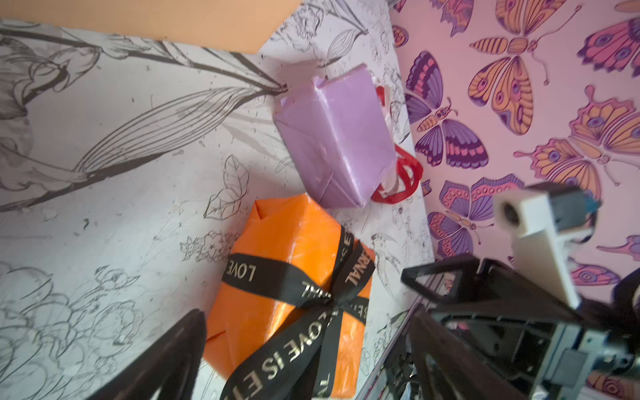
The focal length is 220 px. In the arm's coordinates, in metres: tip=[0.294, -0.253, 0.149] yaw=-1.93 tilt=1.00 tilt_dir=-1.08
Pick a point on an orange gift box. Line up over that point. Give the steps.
Orange gift box: pixel (267, 335)
Spot straight below the gripper: (191, 286)
Error right in the picture ≈ 0.024 m
Error up in the picture ≈ -0.024 m
Picture right, in the arm's axes = (cos(yaw), sin(yaw)) = (cos(-1.93), sin(-1.93)) = (-0.352, -0.936)
Picture up, in the arm's axes = (-sin(yaw), cos(yaw)) = (0.936, -0.352)
Move = error right · picture right + error up · picture up = 0.024 · (-0.352, -0.936) + (-0.024) · (0.936, -0.352) = (-0.031, -0.014) m
Goal = tip + move = (0.294, -0.253) + (-0.031, -0.014) = (0.263, -0.267) m
Distance to move = √((-0.031)² + (-0.014)²) = 0.034 m
Lined up to begin with (within 0.02 m)? 0.034 ≥ 0.02, so no
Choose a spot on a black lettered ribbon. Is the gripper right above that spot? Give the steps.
Black lettered ribbon: pixel (287, 360)
Spot straight below the gripper: (191, 286)
Error right in the picture ≈ 0.034 m
Error up in the picture ≈ -0.039 m
Picture right, in the arm's axes = (cos(yaw), sin(yaw)) = (cos(-1.93), sin(-1.93)) = (-0.352, -0.936)
Picture up, in the arm's axes = (-sin(yaw), cos(yaw)) = (0.936, -0.352)
Move = error right · picture right + error up · picture up = 0.034 · (-0.352, -0.936) + (-0.039) · (0.936, -0.352) = (-0.048, -0.018) m
Goal = tip + move = (0.294, -0.253) + (-0.048, -0.018) = (0.246, -0.271) m
Distance to move = √((-0.048)² + (-0.018)²) = 0.051 m
Lined up (within 0.02 m)? 0.051 ≥ 0.02, so no
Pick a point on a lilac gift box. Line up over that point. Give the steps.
Lilac gift box: pixel (327, 118)
Spot straight below the gripper: (191, 286)
Error right in the picture ≈ 0.091 m
Error up in the picture ≈ 0.153 m
Picture right, in the arm's axes = (cos(yaw), sin(yaw)) = (cos(-1.93), sin(-1.93)) = (-0.352, -0.936)
Picture up, in the arm's axes = (-sin(yaw), cos(yaw)) = (0.936, -0.352)
Move = error right · picture right + error up · picture up = 0.091 · (-0.352, -0.936) + 0.153 · (0.936, -0.352) = (0.111, -0.139) m
Goal = tip + move = (0.294, -0.253) + (0.111, -0.139) = (0.405, -0.392) m
Distance to move = √(0.111² + (-0.139)²) = 0.178 m
Lined up to begin with (within 0.02 m)? 0.178 ≥ 0.02, so no
